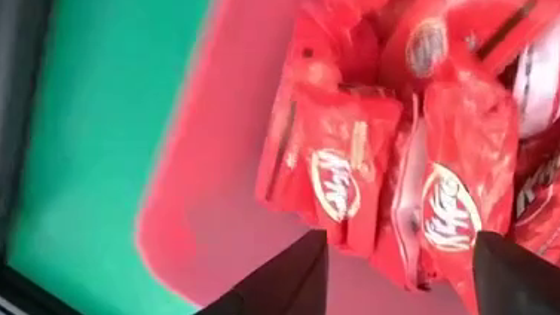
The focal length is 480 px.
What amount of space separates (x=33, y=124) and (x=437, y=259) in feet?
0.68

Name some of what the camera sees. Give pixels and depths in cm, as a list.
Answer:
- shallow red plastic tray [220, 241]: 18.2 cm

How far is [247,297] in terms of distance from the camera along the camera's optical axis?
73mm

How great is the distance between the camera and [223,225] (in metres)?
0.18

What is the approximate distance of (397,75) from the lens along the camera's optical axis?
139 mm

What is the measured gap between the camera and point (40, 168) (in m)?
0.27

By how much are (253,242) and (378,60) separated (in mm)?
86

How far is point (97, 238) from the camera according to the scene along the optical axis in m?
0.27

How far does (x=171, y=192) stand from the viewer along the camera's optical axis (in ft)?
0.51

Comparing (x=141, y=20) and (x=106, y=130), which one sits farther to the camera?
(x=106, y=130)

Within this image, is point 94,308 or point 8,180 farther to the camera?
point 94,308

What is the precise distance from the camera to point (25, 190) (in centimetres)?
27.8

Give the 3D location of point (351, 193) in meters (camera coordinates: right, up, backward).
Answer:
(0.024, -0.012, -0.155)

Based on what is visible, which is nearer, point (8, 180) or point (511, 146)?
point (511, 146)

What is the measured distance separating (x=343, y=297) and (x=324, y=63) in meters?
0.09

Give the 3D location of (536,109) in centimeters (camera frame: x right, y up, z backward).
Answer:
(7.3, 1.4, -12.9)

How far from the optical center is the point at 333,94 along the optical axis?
143 mm

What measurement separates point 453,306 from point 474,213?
0.07 metres
